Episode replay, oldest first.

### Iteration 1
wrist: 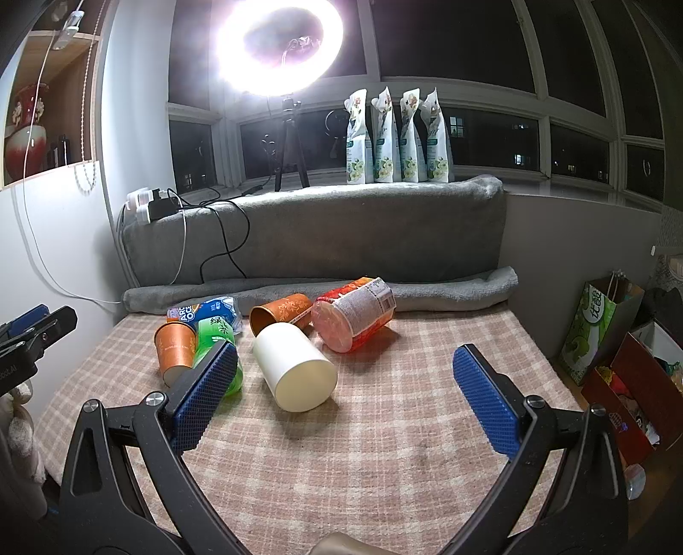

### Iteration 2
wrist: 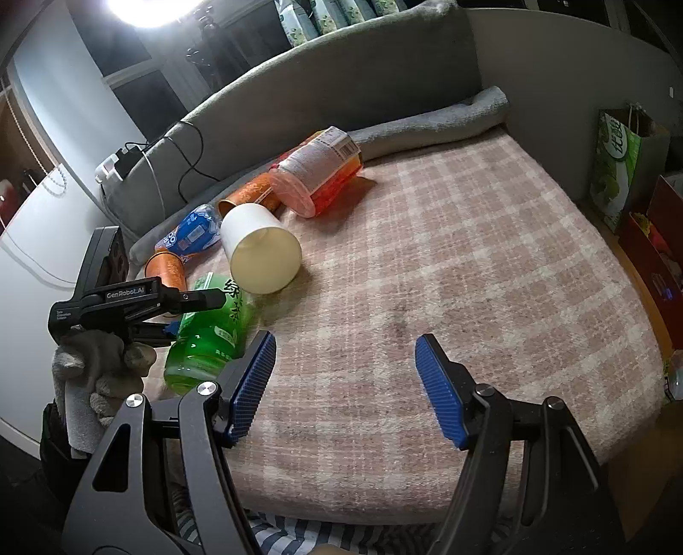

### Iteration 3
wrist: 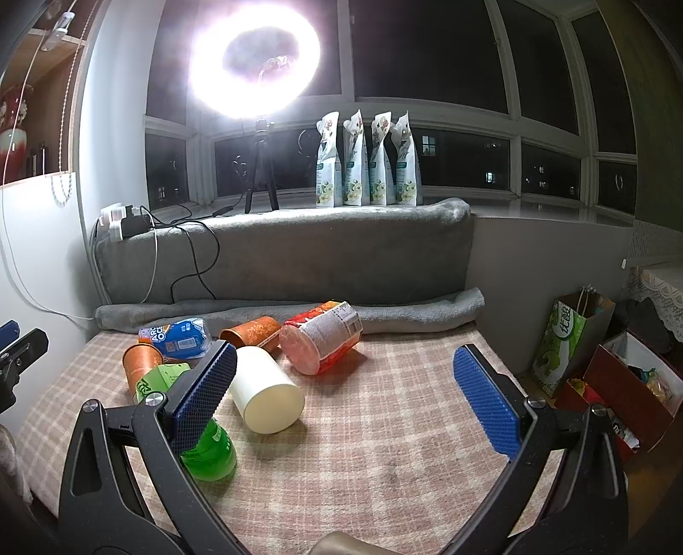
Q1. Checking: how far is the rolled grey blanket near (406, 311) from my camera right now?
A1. 41.7 centimetres

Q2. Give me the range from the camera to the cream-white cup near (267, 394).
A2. 23.6 centimetres

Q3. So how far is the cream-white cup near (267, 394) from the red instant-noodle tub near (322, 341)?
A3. 10.5 centimetres

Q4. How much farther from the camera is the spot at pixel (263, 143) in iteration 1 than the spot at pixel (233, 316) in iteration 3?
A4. 70.9 centimetres

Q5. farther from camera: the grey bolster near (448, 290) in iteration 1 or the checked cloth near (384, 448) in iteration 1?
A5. The grey bolster

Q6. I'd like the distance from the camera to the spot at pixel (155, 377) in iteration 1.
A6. 30.6 centimetres

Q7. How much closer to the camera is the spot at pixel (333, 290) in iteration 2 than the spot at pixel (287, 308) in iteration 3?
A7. 20.1 centimetres

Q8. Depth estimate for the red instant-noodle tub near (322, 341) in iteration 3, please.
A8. 32.1 centimetres

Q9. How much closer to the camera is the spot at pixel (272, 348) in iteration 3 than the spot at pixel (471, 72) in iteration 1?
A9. 50.1 centimetres

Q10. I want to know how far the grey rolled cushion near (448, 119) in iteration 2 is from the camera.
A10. 28.5 centimetres

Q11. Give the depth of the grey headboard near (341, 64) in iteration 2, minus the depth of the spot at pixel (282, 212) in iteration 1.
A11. -14.7 centimetres

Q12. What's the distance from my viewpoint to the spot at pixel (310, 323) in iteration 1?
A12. 42.8 centimetres

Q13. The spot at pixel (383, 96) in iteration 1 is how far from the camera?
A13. 51.0 centimetres

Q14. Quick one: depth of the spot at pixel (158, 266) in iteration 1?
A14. 50.2 centimetres

